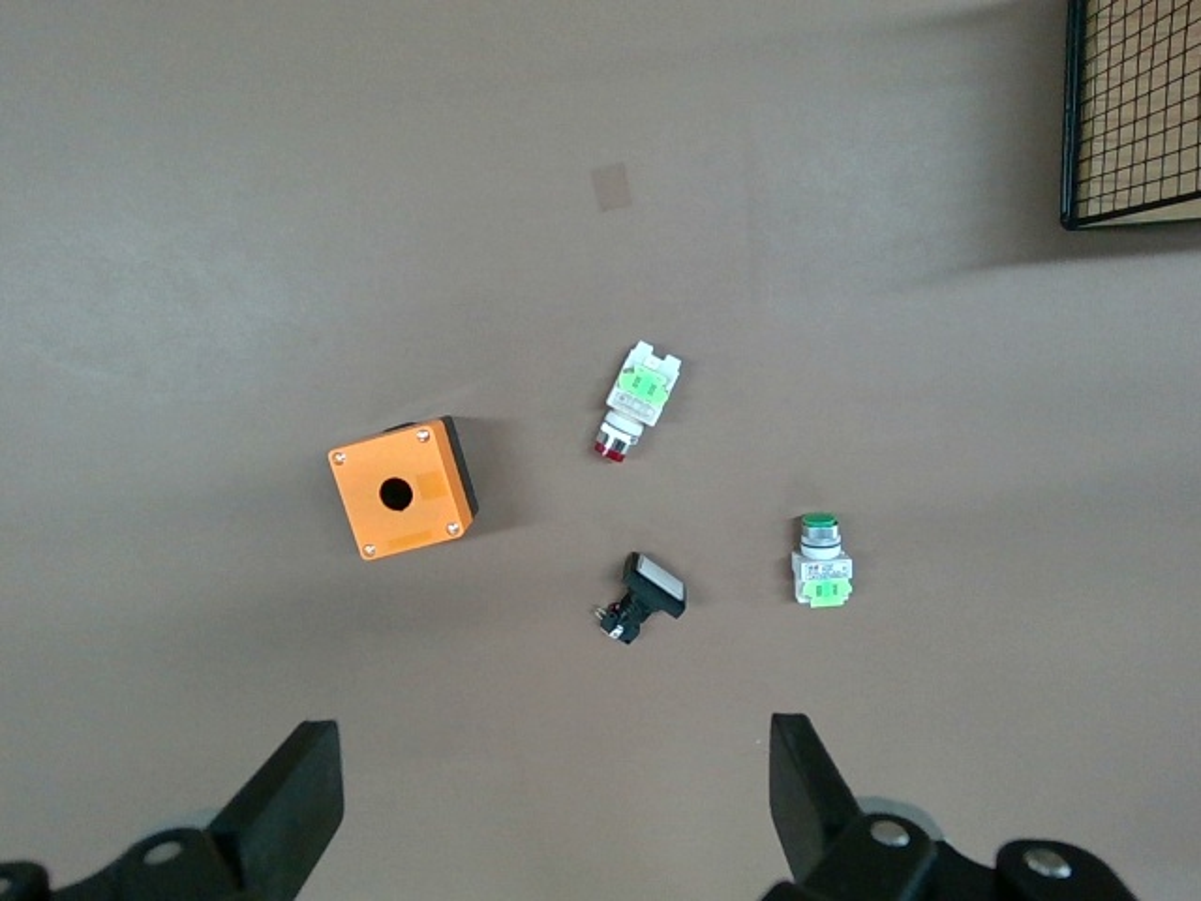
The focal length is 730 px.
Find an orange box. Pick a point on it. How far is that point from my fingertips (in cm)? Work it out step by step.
Where the fingertips would meet: at (560, 733), depth ≈ 16.4 cm
Orange box: at (402, 479), depth ≈ 47.1 cm
Ahead = object depth − fingertip depth = 47.1 − 16.4 = 30.7 cm
Right of the fingertips ≈ -12.2 cm
Down from the fingertips ≈ -4.9 cm
Total distance = √(ahead² + right² + down²) = √(30.7² + (-12.2)² + (-4.9)²) = 33.4 cm
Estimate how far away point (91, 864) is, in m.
0.59
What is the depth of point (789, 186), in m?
0.50
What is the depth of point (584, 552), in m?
0.55
